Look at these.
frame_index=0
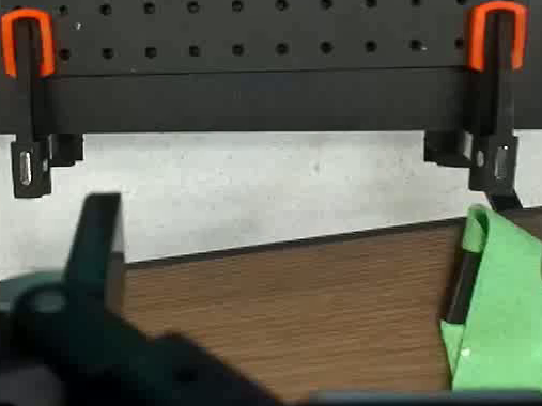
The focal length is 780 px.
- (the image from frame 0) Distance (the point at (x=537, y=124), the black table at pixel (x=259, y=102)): 16.4 centimeters
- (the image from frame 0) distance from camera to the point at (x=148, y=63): 44.7 centimeters
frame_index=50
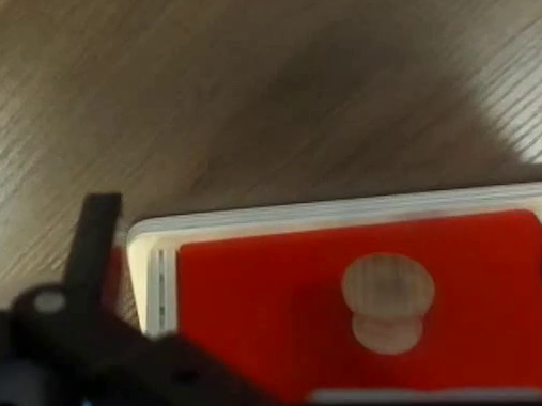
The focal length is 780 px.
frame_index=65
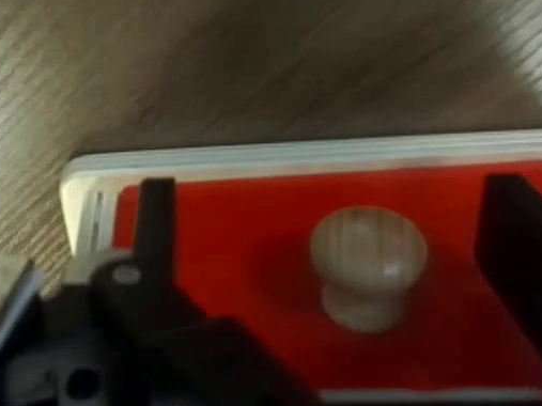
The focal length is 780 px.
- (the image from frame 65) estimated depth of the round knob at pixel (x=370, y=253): 17.7 centimeters
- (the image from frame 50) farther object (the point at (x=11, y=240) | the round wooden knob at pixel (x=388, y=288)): the point at (x=11, y=240)
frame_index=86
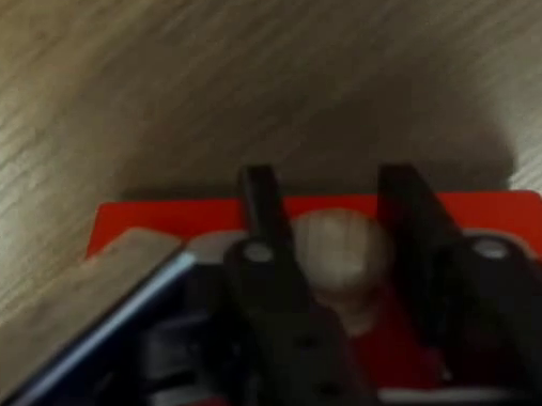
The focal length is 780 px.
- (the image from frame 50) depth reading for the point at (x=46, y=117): 24.1 centimeters
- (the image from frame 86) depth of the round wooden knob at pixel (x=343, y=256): 16.7 centimeters
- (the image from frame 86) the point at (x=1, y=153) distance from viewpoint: 21.6 centimeters
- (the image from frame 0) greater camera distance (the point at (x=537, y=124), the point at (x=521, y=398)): the point at (x=537, y=124)
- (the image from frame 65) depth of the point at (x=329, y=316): 18.1 centimeters
